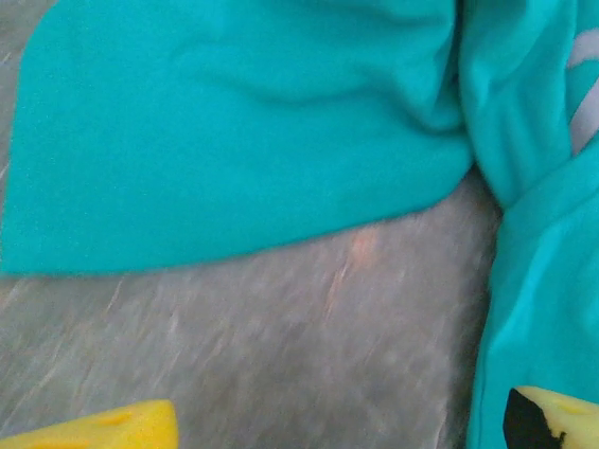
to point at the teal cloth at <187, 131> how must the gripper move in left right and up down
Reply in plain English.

The offset is 63mm left and 43mm up.

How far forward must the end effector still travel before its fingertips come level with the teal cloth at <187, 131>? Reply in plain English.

Around 106mm to go.

